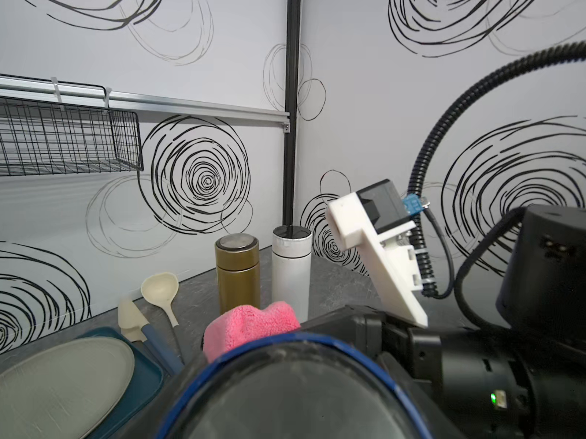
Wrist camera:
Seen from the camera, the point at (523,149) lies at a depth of 0.49 metres.
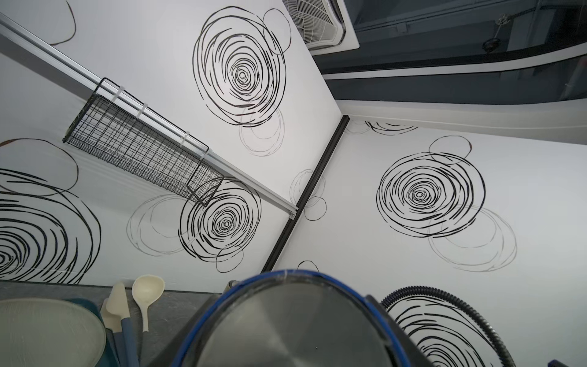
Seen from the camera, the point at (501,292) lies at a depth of 0.54 metres.
